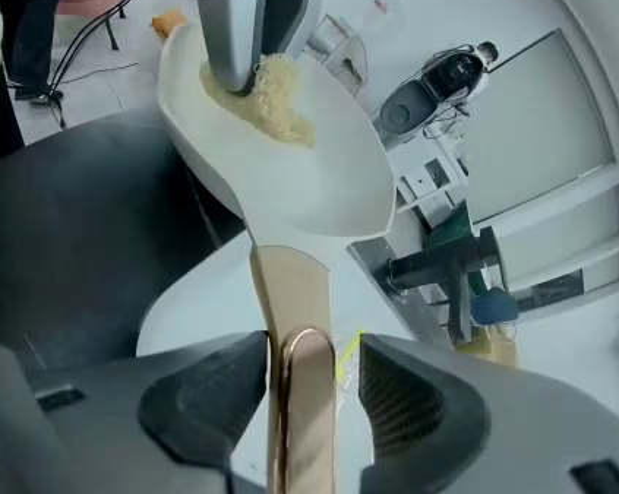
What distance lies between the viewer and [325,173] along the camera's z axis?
335 millimetres

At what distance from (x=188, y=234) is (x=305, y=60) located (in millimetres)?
305

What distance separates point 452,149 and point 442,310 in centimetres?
183.6

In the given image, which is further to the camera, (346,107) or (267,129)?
(346,107)

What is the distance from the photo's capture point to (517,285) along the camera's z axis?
8.189ft

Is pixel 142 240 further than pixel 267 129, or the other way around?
pixel 142 240

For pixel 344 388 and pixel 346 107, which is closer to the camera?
pixel 344 388

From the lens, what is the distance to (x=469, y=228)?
6.415 feet

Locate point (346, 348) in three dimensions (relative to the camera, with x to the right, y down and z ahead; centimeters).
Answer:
(4.8, 13.7, 28.3)

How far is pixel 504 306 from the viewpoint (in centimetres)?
172.1

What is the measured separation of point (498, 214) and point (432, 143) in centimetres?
146.1

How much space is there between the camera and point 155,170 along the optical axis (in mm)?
189

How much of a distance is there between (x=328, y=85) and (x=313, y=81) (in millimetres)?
25

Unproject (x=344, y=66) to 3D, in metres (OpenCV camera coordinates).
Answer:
(0.393, -2.051, 2.031)

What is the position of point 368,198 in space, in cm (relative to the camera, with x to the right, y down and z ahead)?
(8.1, -6.8, 29.4)

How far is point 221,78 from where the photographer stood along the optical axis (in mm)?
107

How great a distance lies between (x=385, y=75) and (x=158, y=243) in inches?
111.16

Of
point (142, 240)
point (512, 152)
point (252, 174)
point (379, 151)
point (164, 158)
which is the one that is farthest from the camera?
point (512, 152)

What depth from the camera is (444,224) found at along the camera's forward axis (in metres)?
2.466

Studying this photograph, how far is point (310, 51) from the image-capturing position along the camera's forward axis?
179.0 centimetres

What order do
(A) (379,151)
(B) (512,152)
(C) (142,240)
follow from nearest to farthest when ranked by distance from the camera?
(C) (142,240) < (A) (379,151) < (B) (512,152)

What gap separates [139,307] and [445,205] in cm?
310.1

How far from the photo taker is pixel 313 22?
119 mm
